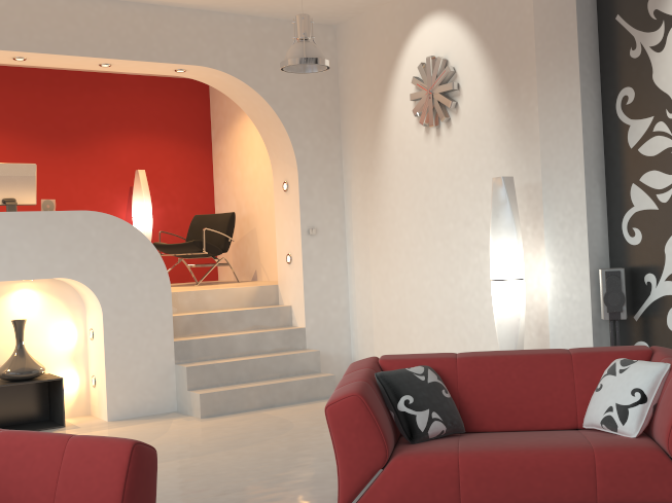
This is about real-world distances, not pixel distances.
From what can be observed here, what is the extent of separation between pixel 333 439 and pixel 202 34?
5.02 m

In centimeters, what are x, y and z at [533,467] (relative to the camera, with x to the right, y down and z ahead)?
(87, 95, 397)

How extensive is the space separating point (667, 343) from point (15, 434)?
13.1ft

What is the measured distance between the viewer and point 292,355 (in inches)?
325

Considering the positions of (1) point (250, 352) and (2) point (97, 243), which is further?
(1) point (250, 352)

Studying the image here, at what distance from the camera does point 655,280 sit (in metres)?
5.76

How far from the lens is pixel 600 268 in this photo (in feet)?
19.4

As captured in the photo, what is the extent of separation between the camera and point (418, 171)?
7.85 metres

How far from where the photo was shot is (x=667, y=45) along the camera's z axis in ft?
18.4

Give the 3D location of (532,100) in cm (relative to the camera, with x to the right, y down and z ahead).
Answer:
(145, -111, 663)

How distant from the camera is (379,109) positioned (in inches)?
327

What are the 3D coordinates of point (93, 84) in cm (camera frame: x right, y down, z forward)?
(-279, -192, 1067)

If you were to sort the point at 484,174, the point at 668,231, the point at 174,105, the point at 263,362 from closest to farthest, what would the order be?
the point at 668,231, the point at 484,174, the point at 263,362, the point at 174,105

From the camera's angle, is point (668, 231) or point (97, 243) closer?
point (668, 231)

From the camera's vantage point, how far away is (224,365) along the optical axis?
791 cm

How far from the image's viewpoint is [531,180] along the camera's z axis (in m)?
6.68

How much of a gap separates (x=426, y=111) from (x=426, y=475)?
4188 millimetres

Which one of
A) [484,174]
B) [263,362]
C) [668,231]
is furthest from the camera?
[263,362]

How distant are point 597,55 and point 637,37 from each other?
1.09 ft

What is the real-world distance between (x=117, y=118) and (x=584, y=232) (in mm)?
6550

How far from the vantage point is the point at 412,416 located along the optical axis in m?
4.34

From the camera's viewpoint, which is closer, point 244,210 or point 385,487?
point 385,487

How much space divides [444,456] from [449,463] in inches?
1.6
